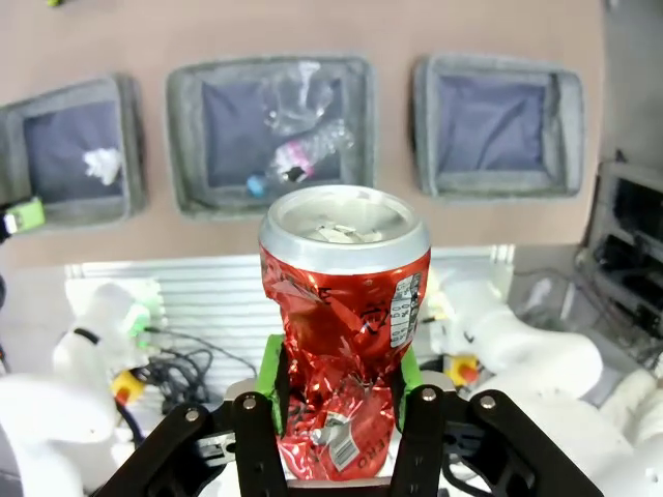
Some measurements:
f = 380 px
Looking at this photo, is pixel (307,433) or pixel (575,317) farther from where the picture was taken?
A) pixel (575,317)
B) pixel (307,433)
A

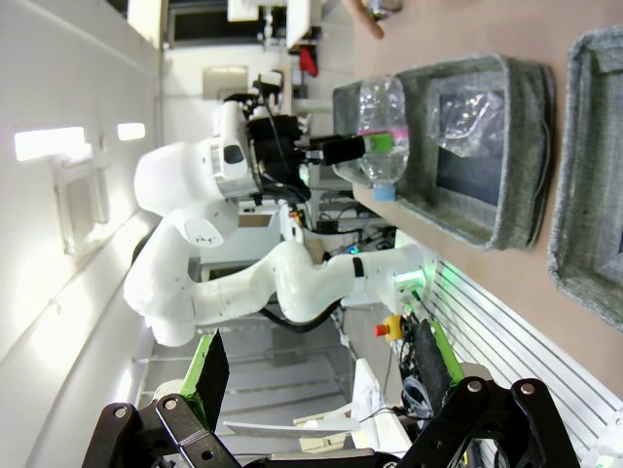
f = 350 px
Looking at this photo, is pixel (413,60) or pixel (406,139) farther from where the picture was taken?
A) pixel (406,139)
B) pixel (413,60)
B

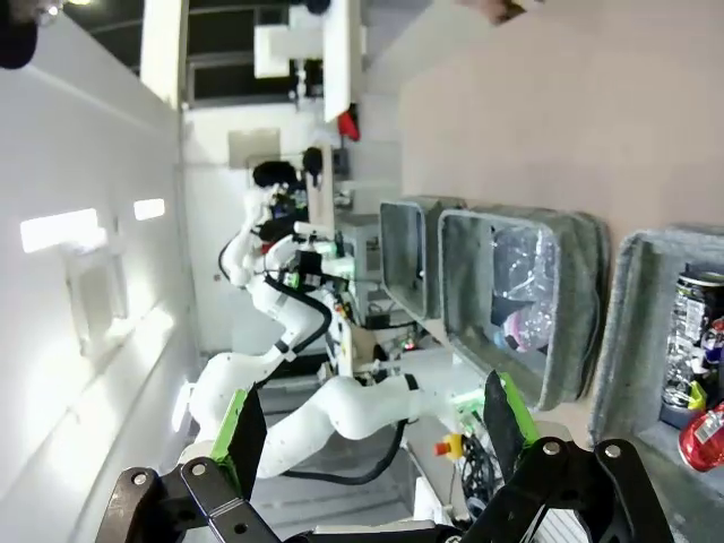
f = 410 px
Looking at this photo, is pixel (266,126) or pixel (381,304) farther from where the picture was taken?
A) pixel (266,126)
B) pixel (381,304)
A

